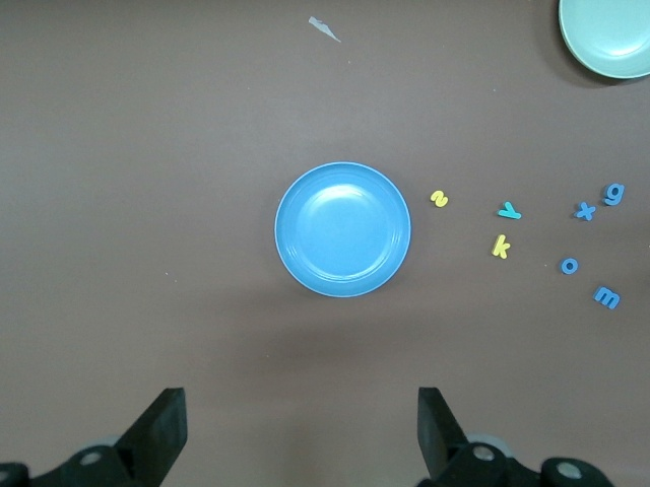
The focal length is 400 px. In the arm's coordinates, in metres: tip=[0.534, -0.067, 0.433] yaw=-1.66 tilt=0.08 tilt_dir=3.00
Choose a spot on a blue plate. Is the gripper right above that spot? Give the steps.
Blue plate: at (342, 229)
Where the gripper would land: (322, 242)
Gap right in the picture ≈ 0.030 m
Gap up in the picture ≈ 0.020 m
Picture right, in the arm's axes = (cos(yaw), sin(yaw)) = (cos(-1.66), sin(-1.66)) = (-0.089, -0.996)
Picture up, in the arm's axes = (-sin(yaw), cos(yaw)) = (0.996, -0.089)
Move = gap right * picture right + gap up * picture up = 0.030 * (-0.089, -0.996) + 0.020 * (0.996, -0.089) = (0.017, -0.032) m
New position = tip + move = (0.534, -0.067) + (0.017, -0.032) = (0.551, -0.099) m
Distance to move = sqrt(0.017^2 + (-0.032)^2) = 0.036 m
Lined up (within 0.02 m)? 0.036 >= 0.02, so no
